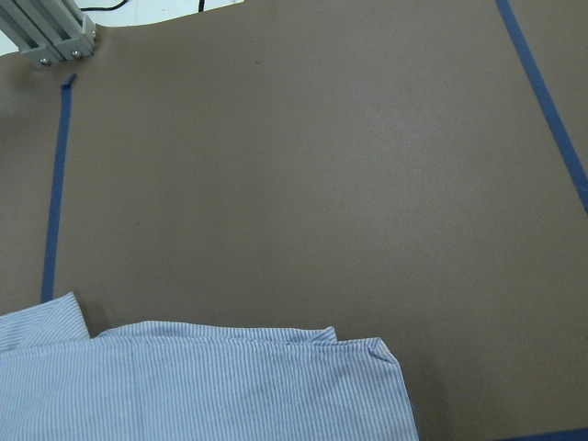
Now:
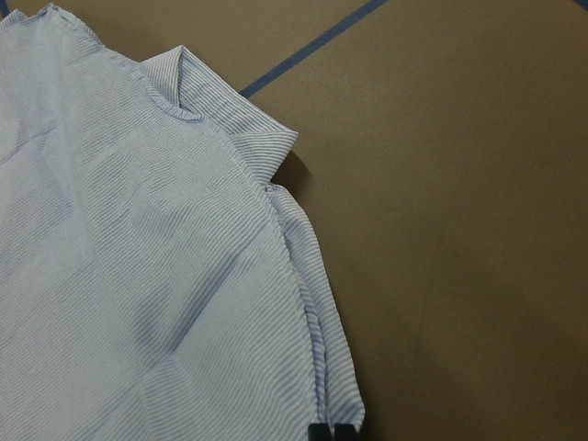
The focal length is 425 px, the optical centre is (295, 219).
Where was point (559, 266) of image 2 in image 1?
out of view
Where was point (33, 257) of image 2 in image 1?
out of view
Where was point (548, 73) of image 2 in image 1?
out of view
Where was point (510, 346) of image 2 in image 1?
out of view
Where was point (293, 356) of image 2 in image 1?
out of view
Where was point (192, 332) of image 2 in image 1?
out of view
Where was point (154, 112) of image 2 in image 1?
out of view
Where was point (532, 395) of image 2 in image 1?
out of view
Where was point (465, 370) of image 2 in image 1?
out of view
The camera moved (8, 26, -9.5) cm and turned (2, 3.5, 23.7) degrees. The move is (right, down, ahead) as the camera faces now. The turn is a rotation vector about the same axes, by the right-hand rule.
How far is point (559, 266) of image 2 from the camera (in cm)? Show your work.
Match in image 1: out of view, so can't triangulate
Depth ≈ 24.5 cm
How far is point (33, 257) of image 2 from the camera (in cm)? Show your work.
Match in image 1: out of view, so can't triangulate
Depth ≈ 30.4 cm
